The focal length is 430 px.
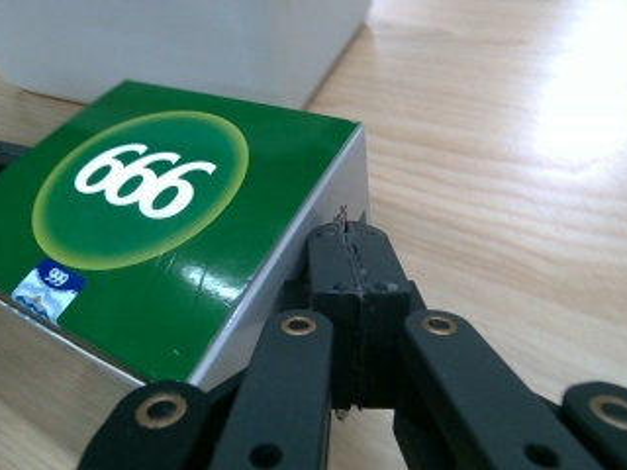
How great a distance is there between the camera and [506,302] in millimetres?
156

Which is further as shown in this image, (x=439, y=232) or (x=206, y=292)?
(x=439, y=232)

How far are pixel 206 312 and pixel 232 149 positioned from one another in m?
0.051

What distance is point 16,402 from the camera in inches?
5.97

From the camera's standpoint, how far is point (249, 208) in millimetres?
94

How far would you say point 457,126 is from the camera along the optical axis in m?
0.218

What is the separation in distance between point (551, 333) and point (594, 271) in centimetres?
3.4

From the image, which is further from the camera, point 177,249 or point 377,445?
point 377,445

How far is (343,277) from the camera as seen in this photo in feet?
0.273

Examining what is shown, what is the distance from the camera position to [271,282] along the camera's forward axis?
87 millimetres

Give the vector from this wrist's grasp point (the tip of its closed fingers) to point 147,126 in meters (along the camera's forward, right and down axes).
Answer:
(0.019, -0.059, -0.040)

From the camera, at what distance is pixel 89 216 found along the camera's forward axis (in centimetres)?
9.6

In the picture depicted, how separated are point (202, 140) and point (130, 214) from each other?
30 millimetres

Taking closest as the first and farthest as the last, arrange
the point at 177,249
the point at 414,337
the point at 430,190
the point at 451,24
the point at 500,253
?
the point at 414,337 → the point at 177,249 → the point at 500,253 → the point at 430,190 → the point at 451,24

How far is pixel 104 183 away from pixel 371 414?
10.5 cm

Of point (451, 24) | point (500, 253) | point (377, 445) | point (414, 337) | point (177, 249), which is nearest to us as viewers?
point (414, 337)

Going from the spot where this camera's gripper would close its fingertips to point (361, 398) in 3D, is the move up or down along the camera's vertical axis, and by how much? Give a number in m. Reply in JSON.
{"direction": "down", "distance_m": 0.025}

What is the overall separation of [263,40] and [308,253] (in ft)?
0.421

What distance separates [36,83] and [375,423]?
11.07 inches

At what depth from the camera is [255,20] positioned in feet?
0.576

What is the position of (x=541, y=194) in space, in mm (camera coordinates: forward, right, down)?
(185, 99, -17)

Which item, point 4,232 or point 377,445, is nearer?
point 4,232

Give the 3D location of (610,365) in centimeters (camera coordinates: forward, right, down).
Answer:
(13.8, 9.6, 4.2)

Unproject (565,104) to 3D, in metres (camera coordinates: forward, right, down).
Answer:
(0.220, 0.130, -0.067)

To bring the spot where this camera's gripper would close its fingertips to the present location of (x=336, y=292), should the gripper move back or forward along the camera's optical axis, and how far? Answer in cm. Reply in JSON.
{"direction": "back", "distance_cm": 3.5}

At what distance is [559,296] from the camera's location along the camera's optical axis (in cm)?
15.5

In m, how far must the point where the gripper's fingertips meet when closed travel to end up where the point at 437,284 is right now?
0.066
